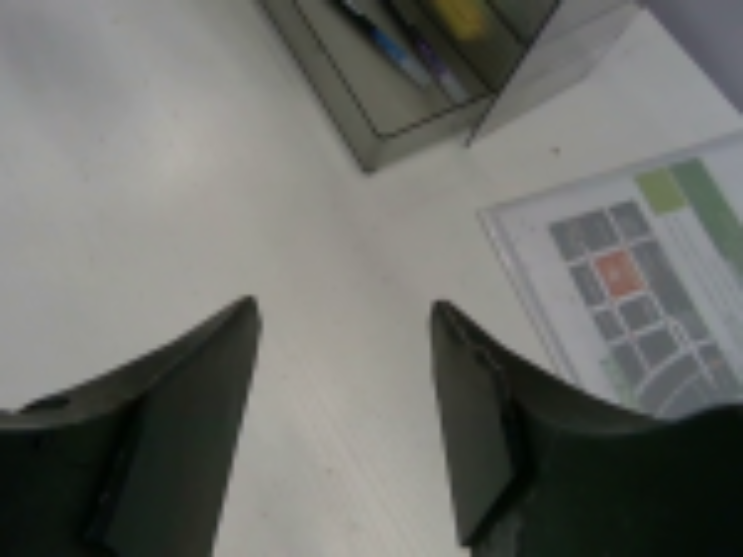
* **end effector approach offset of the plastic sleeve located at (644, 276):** 16.7 cm
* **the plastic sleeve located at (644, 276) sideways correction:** right by 22.6 cm
